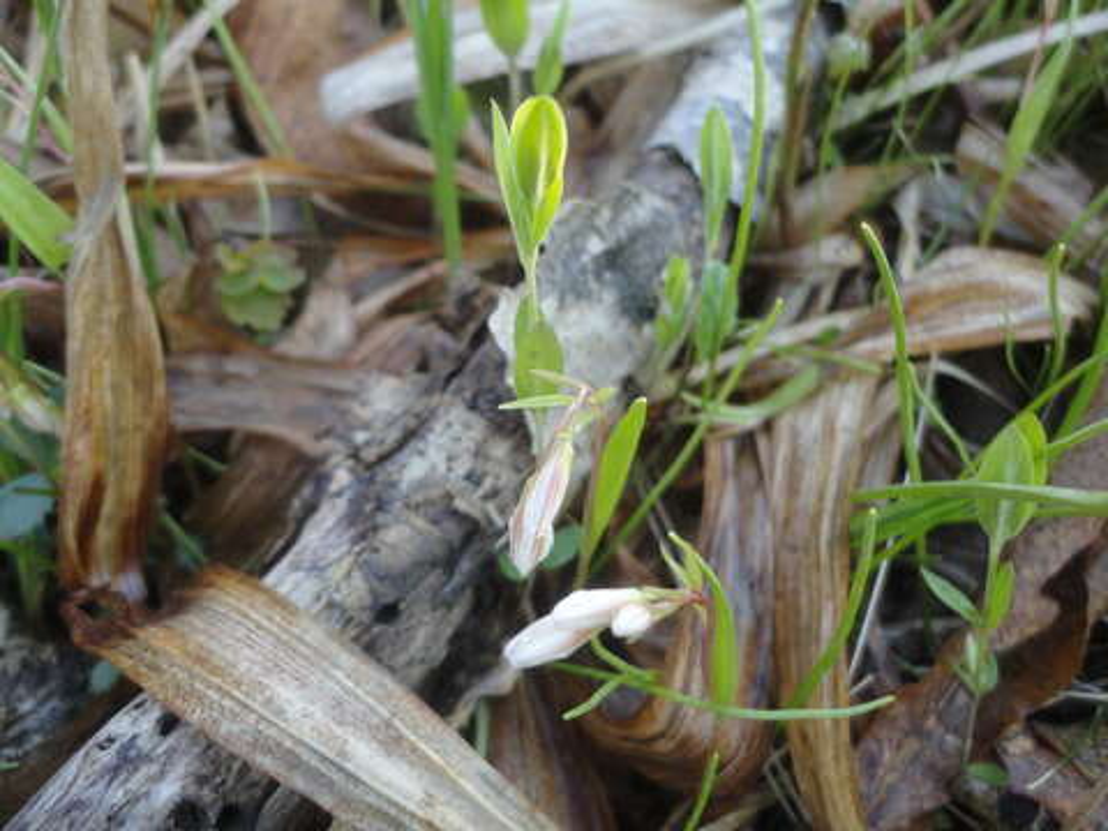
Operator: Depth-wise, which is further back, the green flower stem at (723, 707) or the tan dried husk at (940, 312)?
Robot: The tan dried husk is more distant.
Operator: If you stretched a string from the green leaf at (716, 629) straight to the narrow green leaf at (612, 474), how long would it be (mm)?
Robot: I get 29mm.
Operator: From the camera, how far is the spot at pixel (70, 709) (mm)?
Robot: 280mm.
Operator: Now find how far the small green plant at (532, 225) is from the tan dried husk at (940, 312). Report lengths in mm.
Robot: Roughly 111mm.
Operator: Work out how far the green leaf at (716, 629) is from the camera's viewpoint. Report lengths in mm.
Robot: Close to 247mm.
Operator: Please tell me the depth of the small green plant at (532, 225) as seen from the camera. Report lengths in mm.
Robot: Depth: 234mm.
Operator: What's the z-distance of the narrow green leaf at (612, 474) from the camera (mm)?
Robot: Maybe 249mm.
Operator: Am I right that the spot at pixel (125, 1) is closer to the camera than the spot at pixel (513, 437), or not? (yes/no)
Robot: no
